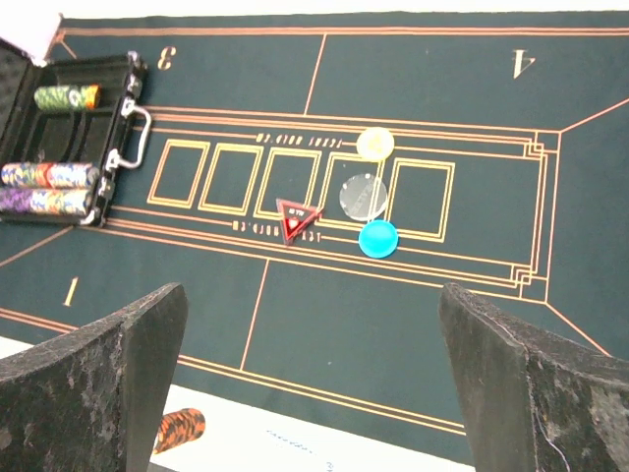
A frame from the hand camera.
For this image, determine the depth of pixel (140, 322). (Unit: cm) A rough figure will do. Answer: 11
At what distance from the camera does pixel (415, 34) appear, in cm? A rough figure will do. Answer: 63
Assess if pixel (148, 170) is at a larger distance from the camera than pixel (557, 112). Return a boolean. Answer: true
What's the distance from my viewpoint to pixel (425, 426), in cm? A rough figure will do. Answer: 47
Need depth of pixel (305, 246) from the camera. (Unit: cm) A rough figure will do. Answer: 57
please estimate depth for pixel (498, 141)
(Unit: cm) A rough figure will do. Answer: 54
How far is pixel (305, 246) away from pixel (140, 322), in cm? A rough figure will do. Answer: 46
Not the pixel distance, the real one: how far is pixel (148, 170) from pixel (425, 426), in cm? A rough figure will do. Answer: 54
